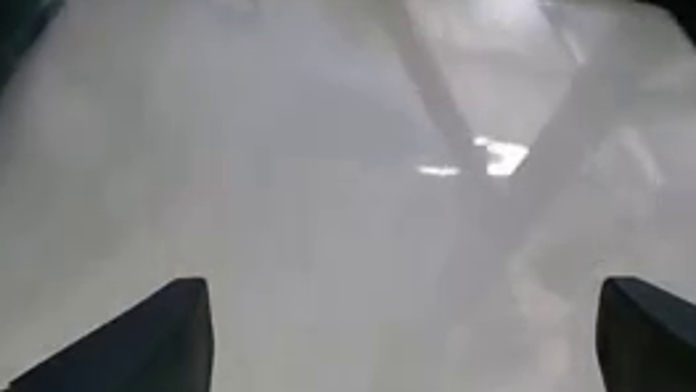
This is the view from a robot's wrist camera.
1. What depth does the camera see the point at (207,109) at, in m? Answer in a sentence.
In camera coordinates, the point at (207,109) has a depth of 0.341 m.
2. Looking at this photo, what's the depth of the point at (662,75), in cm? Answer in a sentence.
The point at (662,75) is at a depth of 53.0 cm.
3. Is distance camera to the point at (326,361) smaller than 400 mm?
Yes
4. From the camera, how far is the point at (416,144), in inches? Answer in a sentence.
In camera coordinates, the point at (416,144) has a depth of 15.0 in.
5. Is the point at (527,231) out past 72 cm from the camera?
No
